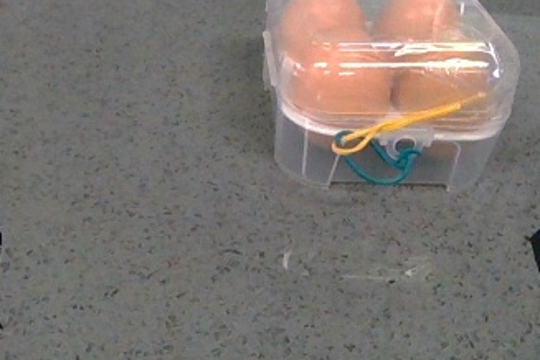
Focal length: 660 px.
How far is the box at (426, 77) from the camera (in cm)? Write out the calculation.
Actual size: about 10.2 cm
Endpoints: (265, 77), (517, 77)
Apparent size = 517 - 265 = 252 px
Depth = focal length * actual size / apparent size = 660 * 10.2 / 252 = 26.7 cm
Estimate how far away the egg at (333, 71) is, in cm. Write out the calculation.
Actual size: about 3.9 cm
Endpoints: (293, 70), (391, 74)
Apparent size = sqrt((391 - 293)^2 + (74 - 70)^2) = 98 px
Depth = focal length * actual size / apparent size = 660 * 3.9 / 98 = 26.3 cm
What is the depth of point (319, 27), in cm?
27.9
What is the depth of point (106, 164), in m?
0.289
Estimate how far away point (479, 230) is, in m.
0.266
